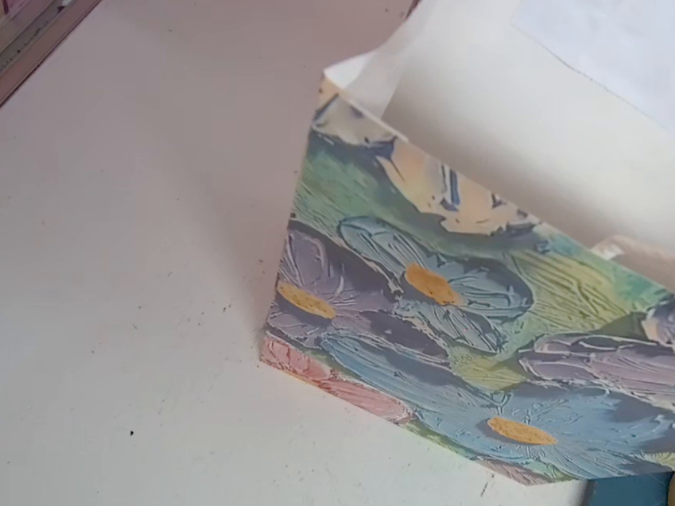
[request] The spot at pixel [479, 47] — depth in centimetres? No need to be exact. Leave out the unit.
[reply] 22
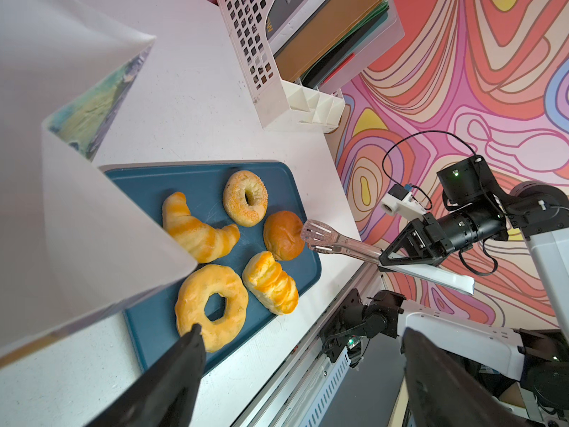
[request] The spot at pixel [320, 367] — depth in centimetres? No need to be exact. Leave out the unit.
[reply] 48
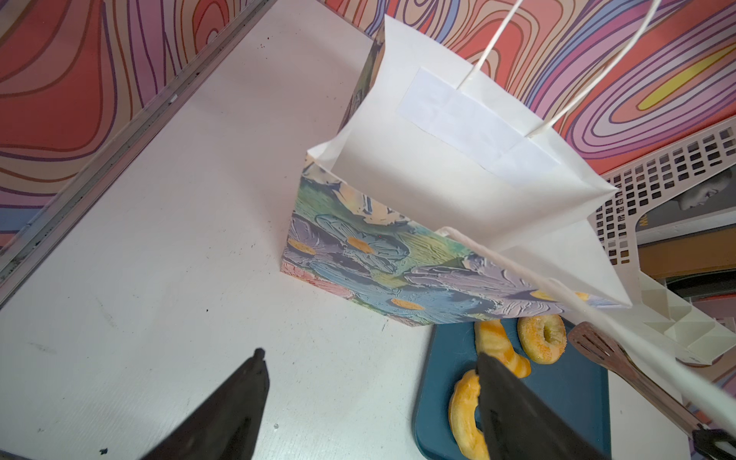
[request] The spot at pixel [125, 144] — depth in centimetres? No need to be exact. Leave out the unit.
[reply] 35
